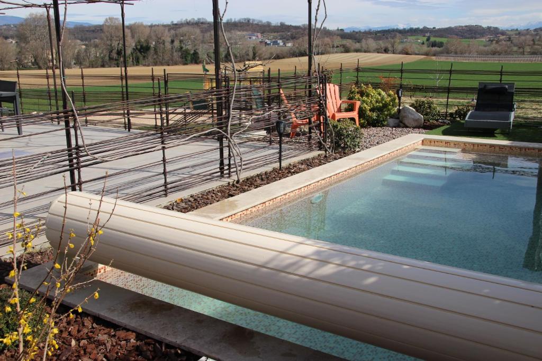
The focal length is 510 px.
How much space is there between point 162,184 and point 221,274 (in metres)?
3.55

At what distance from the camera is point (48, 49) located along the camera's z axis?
26031mm

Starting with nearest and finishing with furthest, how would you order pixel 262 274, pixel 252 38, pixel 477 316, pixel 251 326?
1. pixel 477 316
2. pixel 262 274
3. pixel 251 326
4. pixel 252 38

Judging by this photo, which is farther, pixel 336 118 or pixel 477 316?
pixel 336 118

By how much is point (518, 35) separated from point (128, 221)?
77.8 m

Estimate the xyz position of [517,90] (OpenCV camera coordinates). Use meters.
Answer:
(6.61, -2.42, 13.69)

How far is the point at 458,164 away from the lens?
9094 millimetres

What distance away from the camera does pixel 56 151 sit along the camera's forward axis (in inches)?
192

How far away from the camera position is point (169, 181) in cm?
692

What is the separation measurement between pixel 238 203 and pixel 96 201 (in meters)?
2.43

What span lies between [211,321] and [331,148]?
21.2 ft

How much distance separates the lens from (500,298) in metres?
2.39

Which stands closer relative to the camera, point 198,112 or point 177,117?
point 198,112

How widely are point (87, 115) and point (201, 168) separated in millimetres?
2831

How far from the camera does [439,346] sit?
2.46 meters

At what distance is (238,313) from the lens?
385 cm

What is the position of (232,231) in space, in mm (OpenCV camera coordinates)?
(-239, 316, 3182)

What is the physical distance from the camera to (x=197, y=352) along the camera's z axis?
9.77 ft

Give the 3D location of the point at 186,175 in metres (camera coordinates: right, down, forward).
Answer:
(-1.22, -0.07, 7.42)

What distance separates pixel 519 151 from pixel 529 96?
1026cm

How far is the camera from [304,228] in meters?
5.81

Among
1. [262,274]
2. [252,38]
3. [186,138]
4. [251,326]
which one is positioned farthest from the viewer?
[252,38]

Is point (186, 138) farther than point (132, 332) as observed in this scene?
Yes
